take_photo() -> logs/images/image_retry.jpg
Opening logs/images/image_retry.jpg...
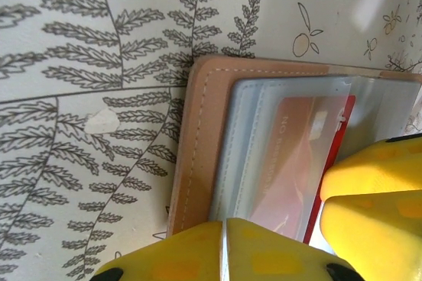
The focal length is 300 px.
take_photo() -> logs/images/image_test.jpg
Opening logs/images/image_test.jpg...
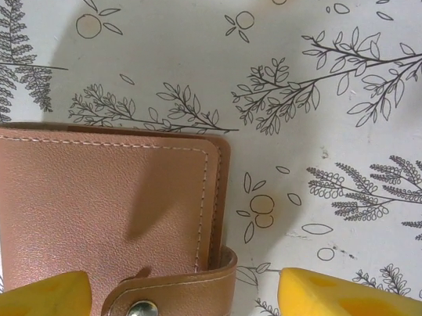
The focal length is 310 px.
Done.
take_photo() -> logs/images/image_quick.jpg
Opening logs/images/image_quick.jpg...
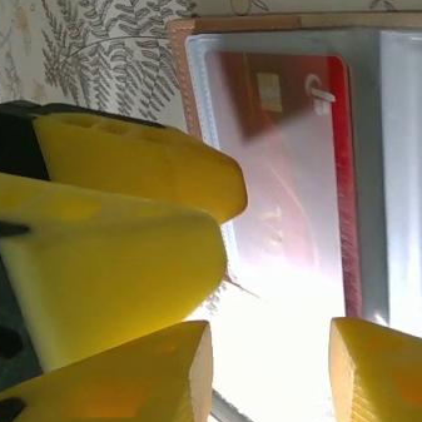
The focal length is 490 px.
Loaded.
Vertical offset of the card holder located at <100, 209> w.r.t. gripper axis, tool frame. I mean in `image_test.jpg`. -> Jog 2.0cm up.
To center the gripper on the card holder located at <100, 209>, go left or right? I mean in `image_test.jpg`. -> The answer is left.
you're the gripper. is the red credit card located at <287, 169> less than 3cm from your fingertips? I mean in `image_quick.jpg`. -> No.
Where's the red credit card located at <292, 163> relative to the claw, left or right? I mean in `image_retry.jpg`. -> It's right for the red credit card located at <292, 163>.
